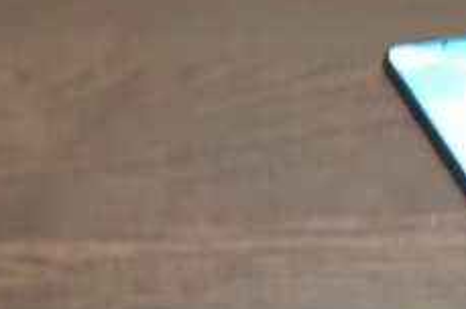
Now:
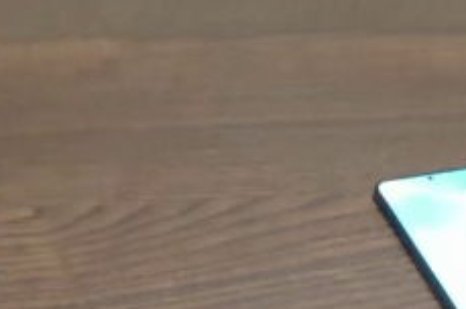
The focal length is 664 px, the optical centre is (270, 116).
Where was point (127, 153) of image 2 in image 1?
[117, 17]
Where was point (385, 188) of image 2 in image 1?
[396, 55]
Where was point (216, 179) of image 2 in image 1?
[213, 45]
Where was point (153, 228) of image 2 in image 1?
[146, 94]
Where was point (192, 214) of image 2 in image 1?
[187, 80]
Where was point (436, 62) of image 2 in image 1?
out of view
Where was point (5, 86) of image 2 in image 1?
out of view
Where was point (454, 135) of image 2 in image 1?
out of view
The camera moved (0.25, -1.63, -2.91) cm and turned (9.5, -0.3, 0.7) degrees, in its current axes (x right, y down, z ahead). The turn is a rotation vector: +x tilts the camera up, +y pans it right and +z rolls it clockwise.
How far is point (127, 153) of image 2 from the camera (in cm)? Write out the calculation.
In image 1: (117, 17)
Lens distortion: small
Corrected for the turn = (117, 17) rotated by (-9.5, 0.3, -0.7) degrees = (122, 130)
Disparity in y = 130 − 153 = -23 px
Pixels from centre = 130 − 116 = 14 px
Depth = (focal length × move down − pixels from centre × move ahead) / disparity = (664 × (-1.63) − 14 × (-2.91)) / (-23) = (-1082.32 − (-40.74)) / (-23) = -1041.58 / (-23) = 45.3 cm
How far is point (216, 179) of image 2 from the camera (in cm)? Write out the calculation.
In image 1: (213, 45)
Lens distortion: small
Corrected for the turn = (213, 45) rotated by (-9.5, 0.3, -0.7) degrees = (217, 156)
Disparity in y = 156 − 179 = -23 px
Pixels from centre = 156 − 116 = 40 px
Depth = (focal length × move down − pixels from centre × move ahead) / disparity = (664 × (-1.63) − 40 × (-2.91)) / (-23) = (-1082.32 − (-116.4)) / (-23) = -965.92 / (-23) = 42.0 cm
